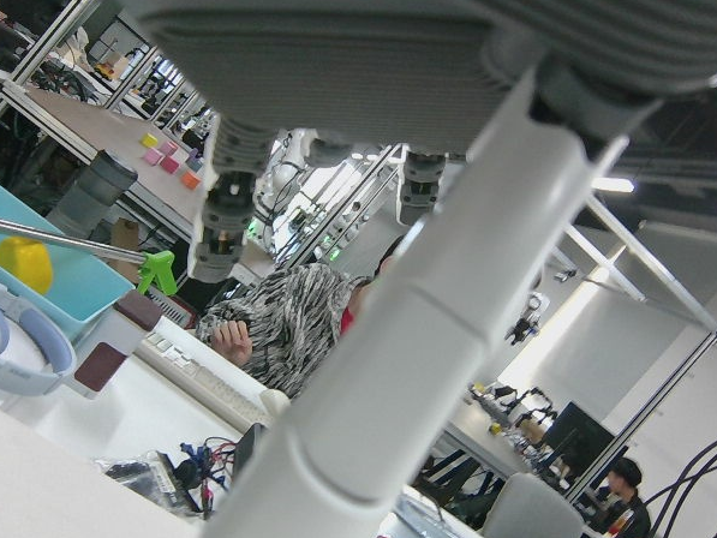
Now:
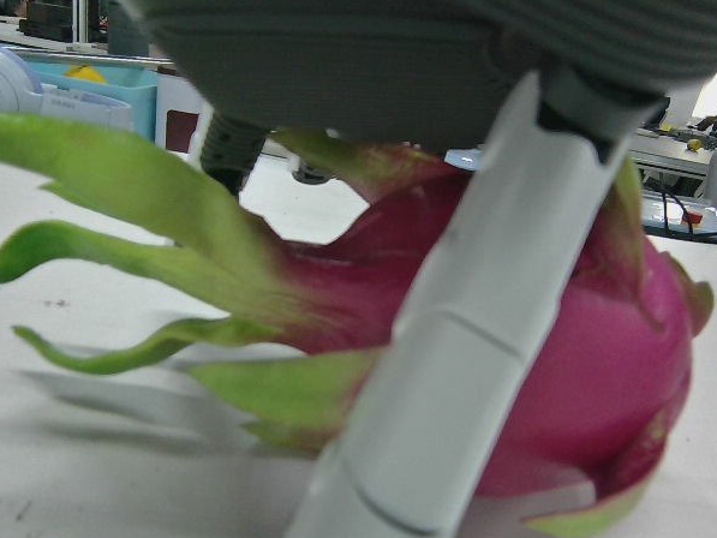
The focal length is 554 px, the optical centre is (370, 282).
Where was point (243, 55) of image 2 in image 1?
on the gripper
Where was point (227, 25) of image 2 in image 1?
on the gripper
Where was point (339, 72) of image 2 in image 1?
on the gripper
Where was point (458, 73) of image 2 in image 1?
on the gripper
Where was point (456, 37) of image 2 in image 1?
on the gripper
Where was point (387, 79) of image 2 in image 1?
on the gripper
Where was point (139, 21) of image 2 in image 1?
on the gripper
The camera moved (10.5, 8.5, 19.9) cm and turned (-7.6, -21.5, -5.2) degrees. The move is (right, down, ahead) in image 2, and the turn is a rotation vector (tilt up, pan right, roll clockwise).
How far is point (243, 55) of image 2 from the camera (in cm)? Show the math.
Match in image 1: it moves with the camera, so can't triangulate
Depth ~ 7.8 cm
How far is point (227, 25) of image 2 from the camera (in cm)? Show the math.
Match in image 1: it moves with the camera, so can't triangulate
Depth ~ 7.3 cm
